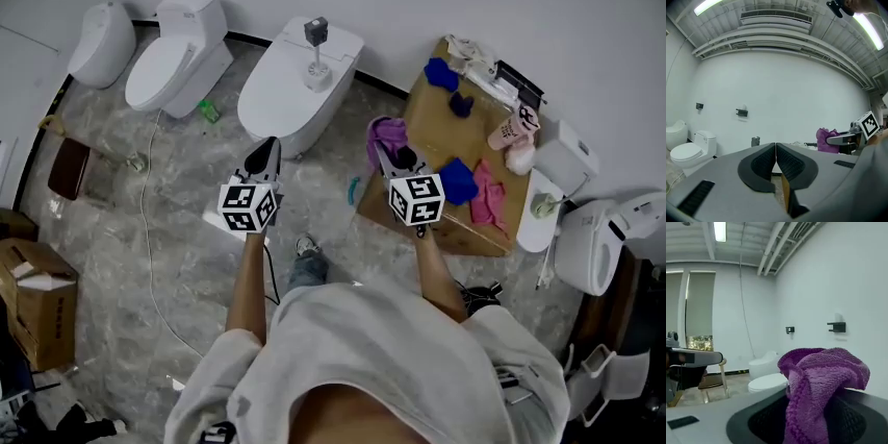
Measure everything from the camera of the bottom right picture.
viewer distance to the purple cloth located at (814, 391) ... 0.09 m.
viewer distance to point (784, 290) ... 2.44 m.
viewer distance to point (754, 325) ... 3.00 m.
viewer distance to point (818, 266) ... 1.27 m.
